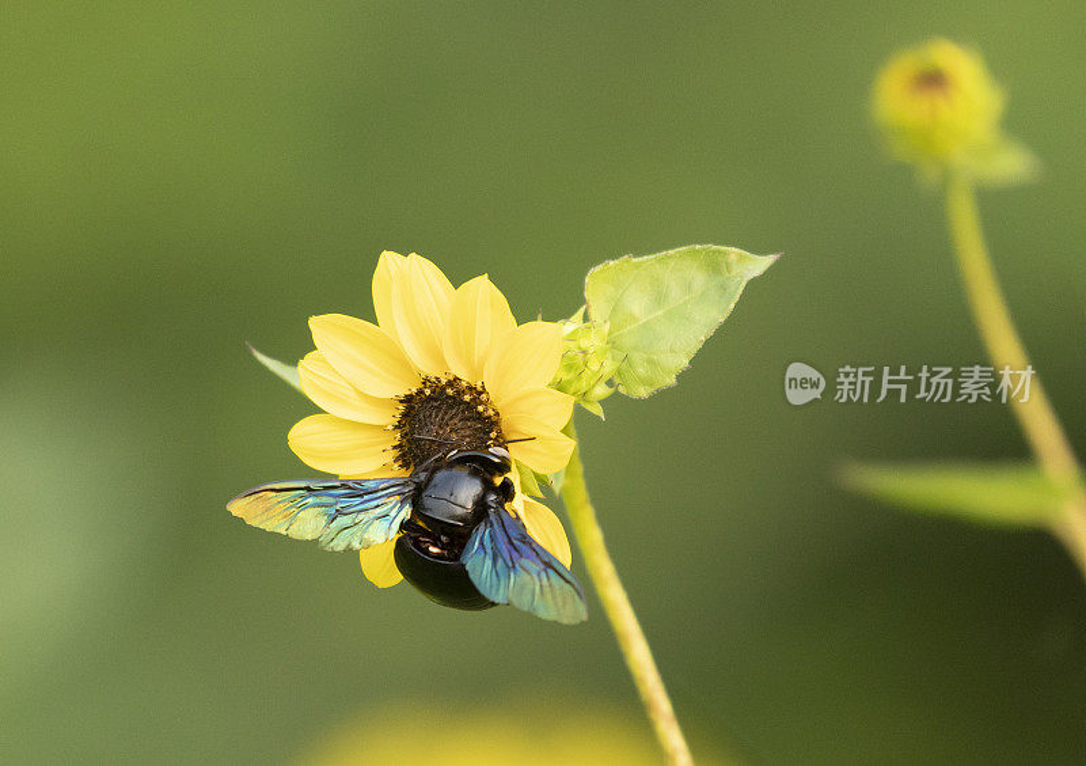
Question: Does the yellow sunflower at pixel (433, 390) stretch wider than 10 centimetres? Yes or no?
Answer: No.

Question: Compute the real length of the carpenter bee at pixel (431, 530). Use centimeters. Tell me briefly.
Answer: The overall length of the carpenter bee at pixel (431, 530) works out to 4 centimetres.

